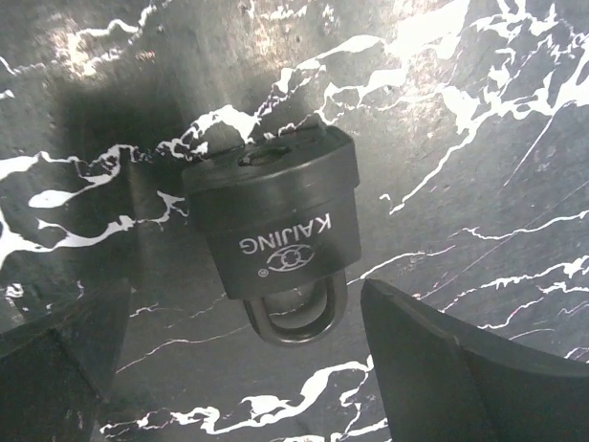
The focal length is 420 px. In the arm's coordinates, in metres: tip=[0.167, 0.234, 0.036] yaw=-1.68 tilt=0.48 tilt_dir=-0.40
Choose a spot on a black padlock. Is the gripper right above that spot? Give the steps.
Black padlock: at (269, 188)
Going straight down, the gripper lands at: (246, 286)
Offset right in the image ≈ 0.006 m
Offset up in the image ≈ 0.039 m
Image right, in the arm's axes = (cos(yaw), sin(yaw)) = (cos(-1.68), sin(-1.68)) = (-0.109, -0.994)
Image up, in the arm's axes = (-sin(yaw), cos(yaw)) = (0.994, -0.109)
Move = offset right * image right + offset up * image up = 0.006 * (-0.109, -0.994) + 0.039 * (0.994, -0.109) = (0.038, -0.010) m
Target = tip + move = (0.167, 0.234) + (0.038, -0.010) = (0.205, 0.224) m
Distance to move = sqrt(0.038^2 + (-0.010)^2) = 0.039 m
Lined up (within 0.02 m)? 0.039 >= 0.02, so no
